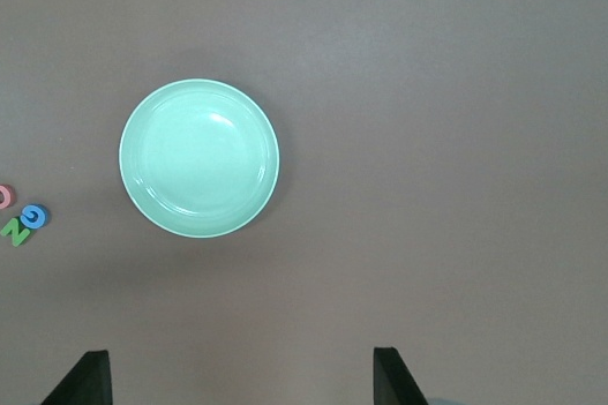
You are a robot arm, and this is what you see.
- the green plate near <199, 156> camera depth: 0.575 m
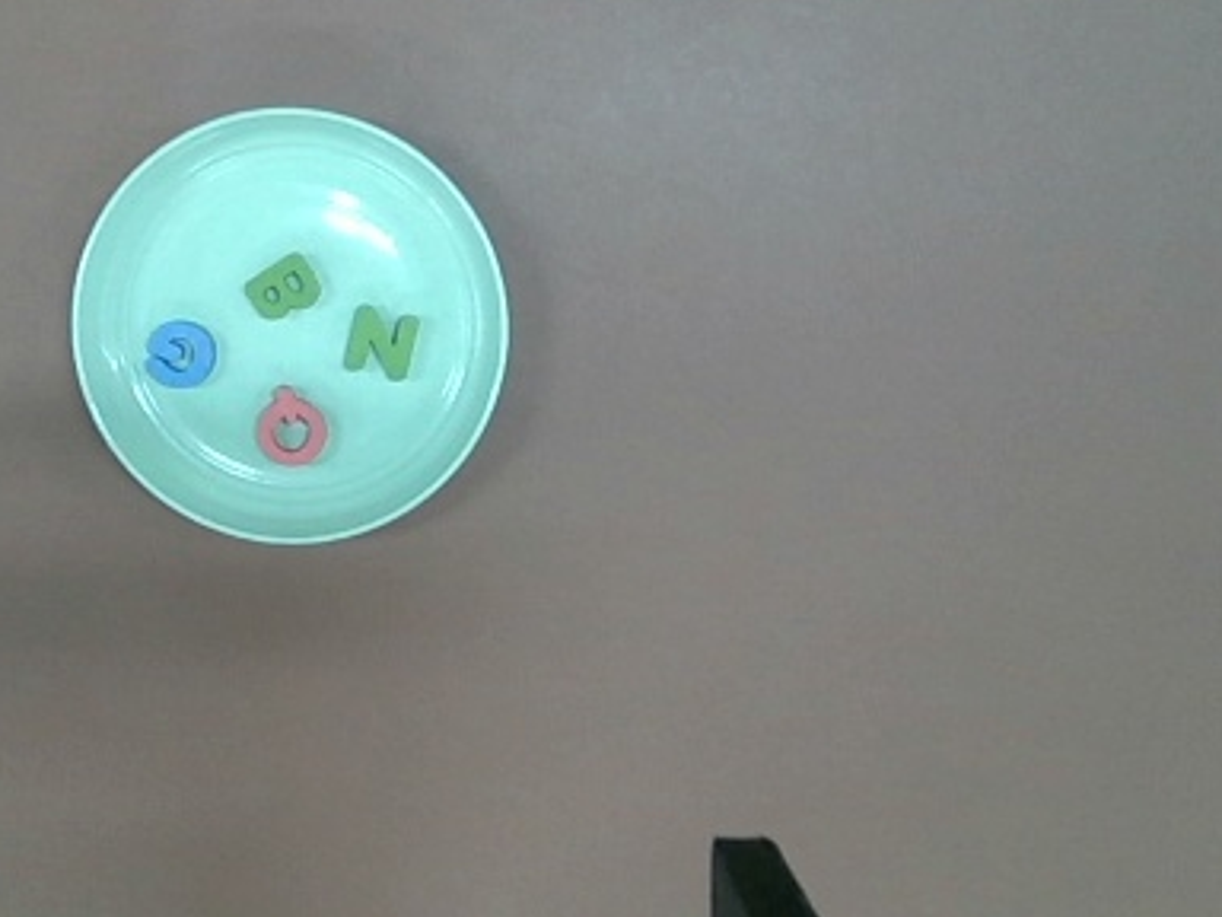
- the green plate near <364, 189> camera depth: 0.570 m
